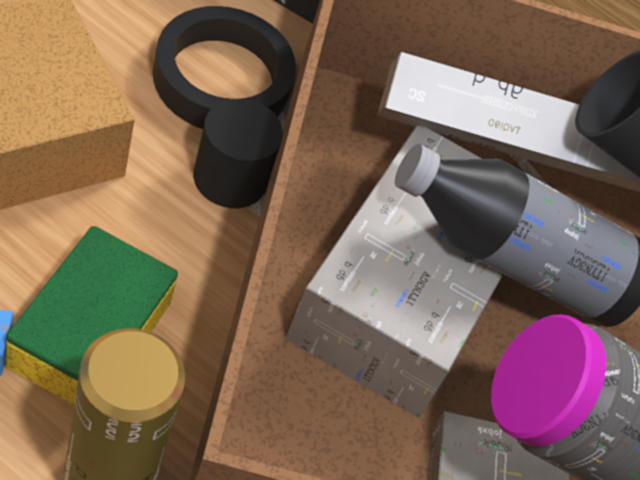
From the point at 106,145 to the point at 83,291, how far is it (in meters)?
0.11

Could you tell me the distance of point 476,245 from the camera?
0.79 meters

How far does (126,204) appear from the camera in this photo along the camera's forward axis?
87.5cm

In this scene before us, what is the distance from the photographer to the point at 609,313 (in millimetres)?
823

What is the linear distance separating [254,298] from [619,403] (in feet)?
0.66

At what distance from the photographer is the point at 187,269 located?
0.86 meters

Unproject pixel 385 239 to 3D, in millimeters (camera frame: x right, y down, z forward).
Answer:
(41, 0, 822)

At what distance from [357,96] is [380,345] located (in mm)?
248

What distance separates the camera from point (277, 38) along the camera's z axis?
0.96 metres

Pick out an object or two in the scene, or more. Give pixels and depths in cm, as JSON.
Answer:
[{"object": "can", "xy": [124, 407], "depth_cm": 64.3}]

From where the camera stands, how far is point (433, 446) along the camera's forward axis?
811 millimetres

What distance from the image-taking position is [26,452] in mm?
761

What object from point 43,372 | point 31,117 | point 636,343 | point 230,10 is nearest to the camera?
point 43,372

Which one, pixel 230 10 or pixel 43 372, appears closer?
pixel 43 372

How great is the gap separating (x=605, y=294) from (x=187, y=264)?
0.27 meters

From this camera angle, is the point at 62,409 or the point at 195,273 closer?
the point at 62,409

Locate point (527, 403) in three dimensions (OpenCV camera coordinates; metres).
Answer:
(0.108, 0.085, 0.677)

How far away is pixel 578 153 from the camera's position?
86.8 centimetres
